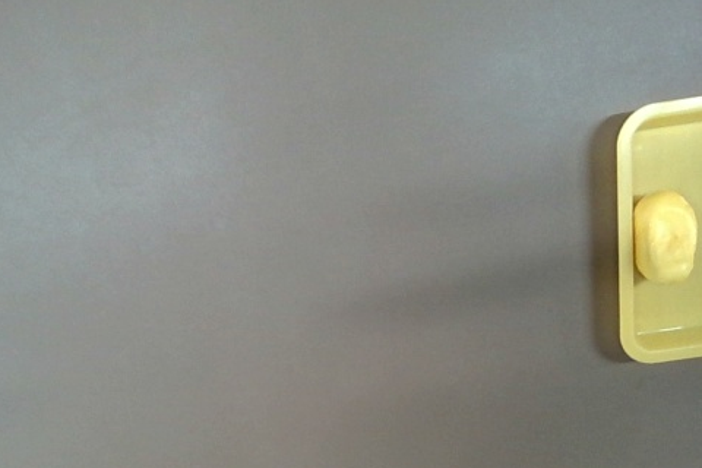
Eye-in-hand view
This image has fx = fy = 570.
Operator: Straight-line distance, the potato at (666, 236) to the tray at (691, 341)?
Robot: ~12.4 centimeters
